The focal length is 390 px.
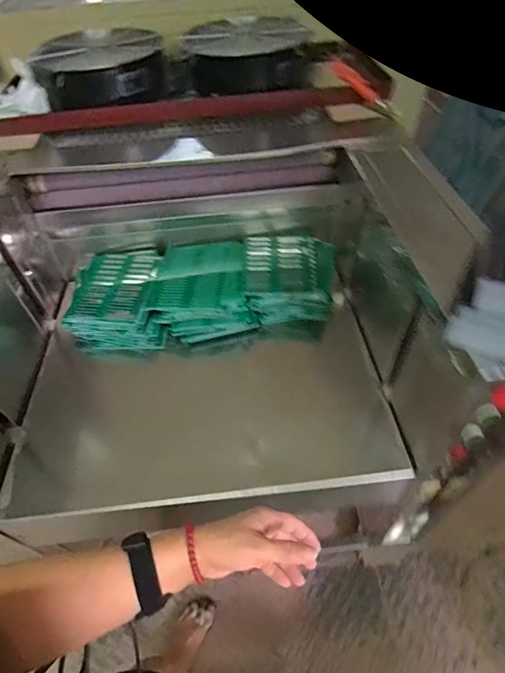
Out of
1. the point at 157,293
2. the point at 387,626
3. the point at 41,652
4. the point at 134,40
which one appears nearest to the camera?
the point at 41,652

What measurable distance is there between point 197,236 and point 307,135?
428 millimetres

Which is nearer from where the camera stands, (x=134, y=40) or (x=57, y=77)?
(x=57, y=77)

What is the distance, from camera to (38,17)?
4.444 ft

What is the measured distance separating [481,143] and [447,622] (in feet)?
6.811

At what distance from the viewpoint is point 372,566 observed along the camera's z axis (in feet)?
3.811

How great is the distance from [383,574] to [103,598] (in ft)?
3.448

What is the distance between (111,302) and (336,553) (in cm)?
97.2

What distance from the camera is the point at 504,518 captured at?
1.246 m

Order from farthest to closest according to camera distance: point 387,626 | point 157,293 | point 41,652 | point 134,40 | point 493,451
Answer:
point 493,451 → point 387,626 → point 134,40 → point 157,293 → point 41,652

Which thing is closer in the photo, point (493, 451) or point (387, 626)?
point (387, 626)

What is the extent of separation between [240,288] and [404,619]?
1.008 meters

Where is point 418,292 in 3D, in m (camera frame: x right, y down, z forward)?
(0.238, -0.063, 0.567)

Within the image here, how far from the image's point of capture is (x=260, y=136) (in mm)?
1096

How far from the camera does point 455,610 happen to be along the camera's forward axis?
1.082 m

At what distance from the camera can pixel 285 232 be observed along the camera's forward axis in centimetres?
100.3

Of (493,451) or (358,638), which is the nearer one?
(358,638)

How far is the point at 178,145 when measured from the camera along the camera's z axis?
3.322 feet

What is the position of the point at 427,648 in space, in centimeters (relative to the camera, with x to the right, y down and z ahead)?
(46.0, 81.8, 103.6)

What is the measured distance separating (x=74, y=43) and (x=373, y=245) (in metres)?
0.898

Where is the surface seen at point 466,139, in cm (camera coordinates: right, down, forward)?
(113.9, -104.9, 210.1)

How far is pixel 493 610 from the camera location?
1070 mm

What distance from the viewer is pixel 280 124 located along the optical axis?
106.8 cm
